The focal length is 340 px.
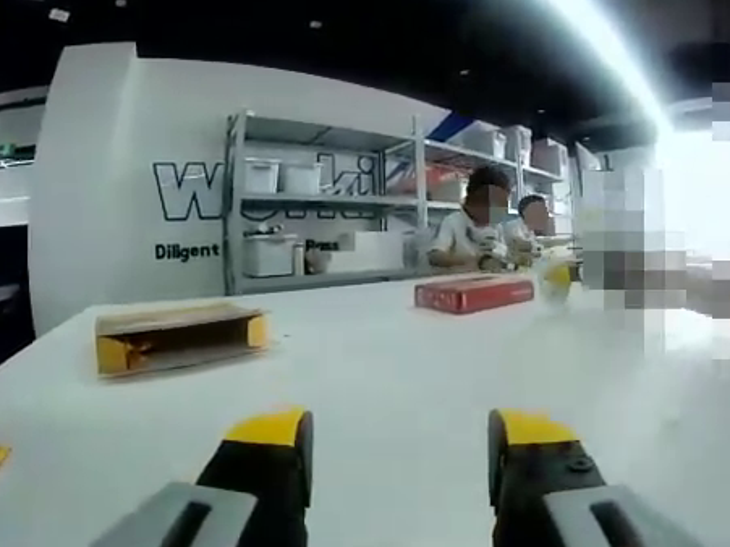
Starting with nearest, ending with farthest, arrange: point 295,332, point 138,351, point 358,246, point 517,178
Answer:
point 138,351
point 295,332
point 358,246
point 517,178

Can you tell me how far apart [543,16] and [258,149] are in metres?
2.60

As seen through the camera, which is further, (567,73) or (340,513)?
(567,73)

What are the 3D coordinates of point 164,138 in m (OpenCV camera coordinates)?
(-1.635, -1.025, 2.214)

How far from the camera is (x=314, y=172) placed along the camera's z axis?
2344mm

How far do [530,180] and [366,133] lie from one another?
2488 mm

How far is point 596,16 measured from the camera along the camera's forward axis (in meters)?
1.57

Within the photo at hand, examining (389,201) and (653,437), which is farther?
(389,201)

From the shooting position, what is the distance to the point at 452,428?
230mm

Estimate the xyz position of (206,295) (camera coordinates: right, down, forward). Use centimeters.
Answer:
(-126.1, 18.2, 249.2)

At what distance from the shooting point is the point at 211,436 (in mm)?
222

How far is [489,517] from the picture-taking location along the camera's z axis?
130 mm

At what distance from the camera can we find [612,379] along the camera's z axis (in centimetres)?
25.3

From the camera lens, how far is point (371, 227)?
10.578 ft

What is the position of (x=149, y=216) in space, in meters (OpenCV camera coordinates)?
(-1.673, -0.407, 2.216)

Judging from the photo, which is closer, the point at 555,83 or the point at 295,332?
the point at 295,332

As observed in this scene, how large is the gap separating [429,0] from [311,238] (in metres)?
2.18

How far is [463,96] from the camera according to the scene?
3.39m

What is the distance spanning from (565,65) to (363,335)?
352.9cm

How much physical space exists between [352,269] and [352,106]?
67.38 inches

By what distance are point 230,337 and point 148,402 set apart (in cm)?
19.4

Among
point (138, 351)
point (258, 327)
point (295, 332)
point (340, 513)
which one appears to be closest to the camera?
point (340, 513)

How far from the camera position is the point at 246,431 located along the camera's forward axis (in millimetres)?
94
